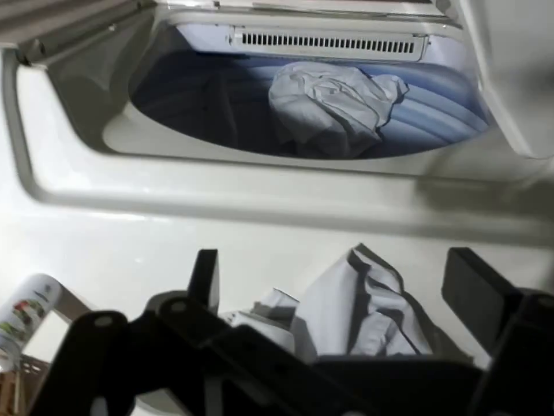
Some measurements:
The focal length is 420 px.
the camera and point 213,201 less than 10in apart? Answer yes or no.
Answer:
No
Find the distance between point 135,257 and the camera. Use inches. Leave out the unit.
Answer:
16.8
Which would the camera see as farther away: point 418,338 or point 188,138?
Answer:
point 188,138
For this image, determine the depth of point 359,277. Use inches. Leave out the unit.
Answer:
14.3
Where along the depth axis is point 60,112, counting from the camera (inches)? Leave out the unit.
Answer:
16.5
